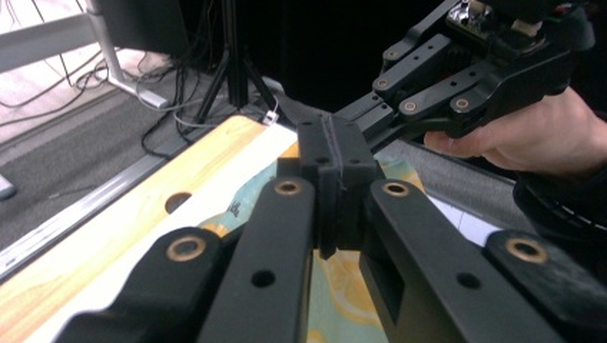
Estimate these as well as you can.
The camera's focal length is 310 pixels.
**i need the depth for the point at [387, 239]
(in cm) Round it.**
7

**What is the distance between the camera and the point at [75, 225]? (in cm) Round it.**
109

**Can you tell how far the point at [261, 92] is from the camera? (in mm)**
1504

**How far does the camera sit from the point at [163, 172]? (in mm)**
551

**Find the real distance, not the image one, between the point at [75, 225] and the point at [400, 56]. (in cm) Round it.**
128

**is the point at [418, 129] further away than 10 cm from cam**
yes

